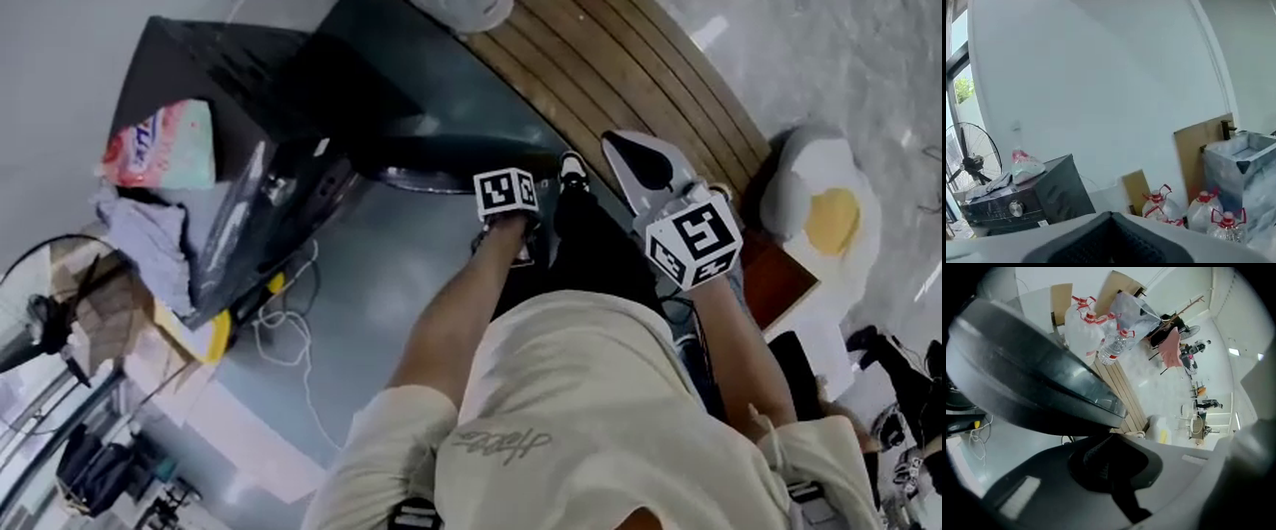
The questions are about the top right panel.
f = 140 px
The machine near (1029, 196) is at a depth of 45.7 centimetres.
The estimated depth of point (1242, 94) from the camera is 122.0 centimetres.
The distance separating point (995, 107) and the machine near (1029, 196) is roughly 119.7 centimetres.
